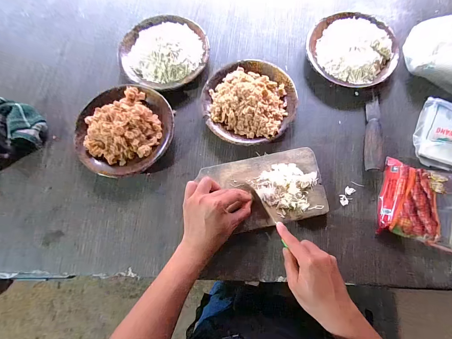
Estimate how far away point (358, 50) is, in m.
0.478
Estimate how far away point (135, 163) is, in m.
0.441
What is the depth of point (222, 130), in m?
0.441
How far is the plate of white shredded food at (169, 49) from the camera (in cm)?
50.0
